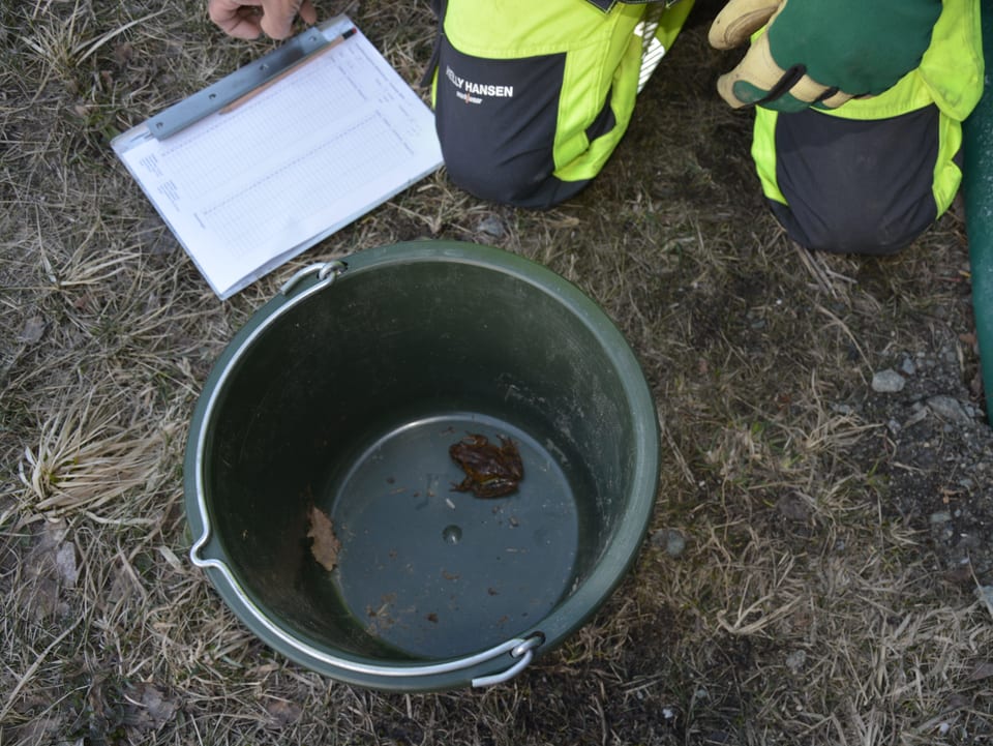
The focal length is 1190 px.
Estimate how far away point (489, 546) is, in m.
0.959
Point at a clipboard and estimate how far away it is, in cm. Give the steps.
Pixel: (281, 152)
Opposite edges: (157, 211), (415, 93)
Size in pixels = √((415 - 157)² + (211 - 93)²) = 284 px
Real size ≈ 25.4 cm
Distance = focal length × real size / size in pixels = 1190 × 25.4 / 284 = 106.4 cm
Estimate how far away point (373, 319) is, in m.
0.882
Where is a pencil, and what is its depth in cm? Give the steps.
Pixel: (287, 72)
Opposite edges: (220, 113), (354, 30)
Size in pixels = √((354 - 220)² + (113 - 30)²) = 158 px
Real size ≈ 14.4 cm
Distance = focal length × real size / size in pixels = 1190 × 14.4 / 158 = 108.5 cm
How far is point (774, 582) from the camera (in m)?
0.957
